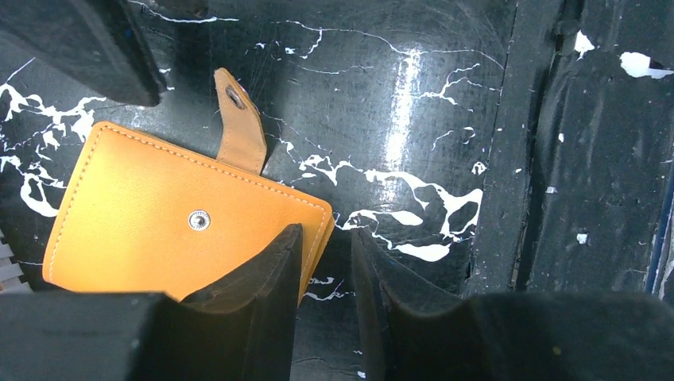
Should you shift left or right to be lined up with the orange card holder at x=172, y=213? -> Left
